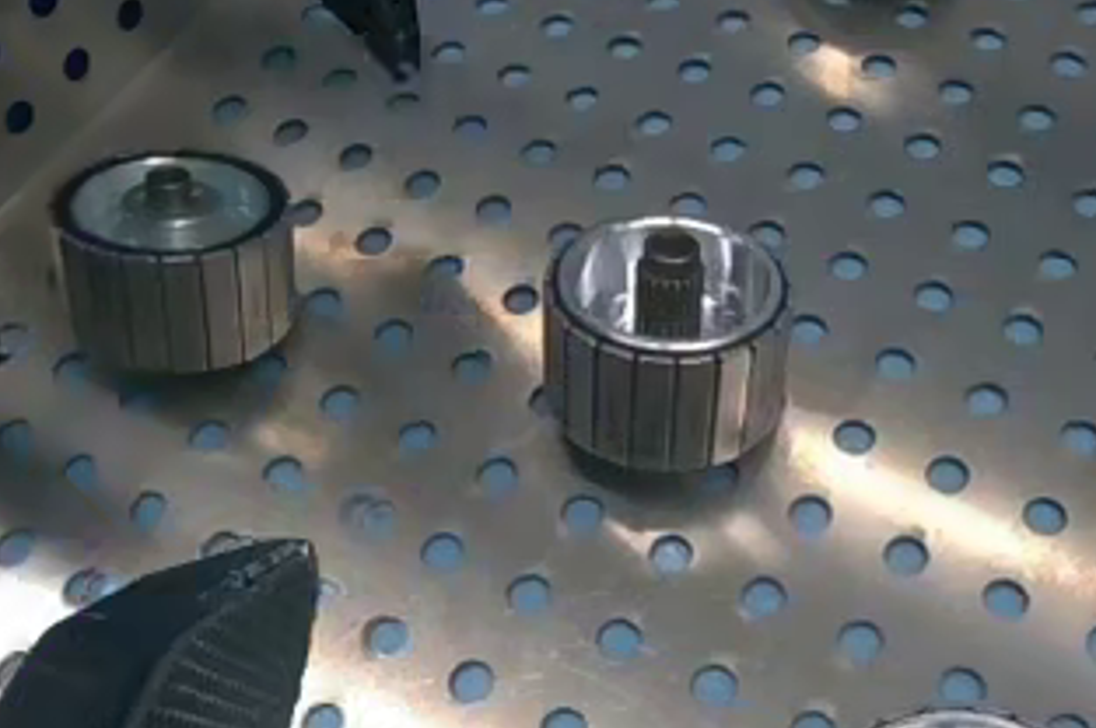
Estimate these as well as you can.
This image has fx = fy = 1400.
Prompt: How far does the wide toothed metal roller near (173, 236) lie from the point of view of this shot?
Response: 22.7 centimeters

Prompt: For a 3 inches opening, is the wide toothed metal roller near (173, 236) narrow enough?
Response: yes

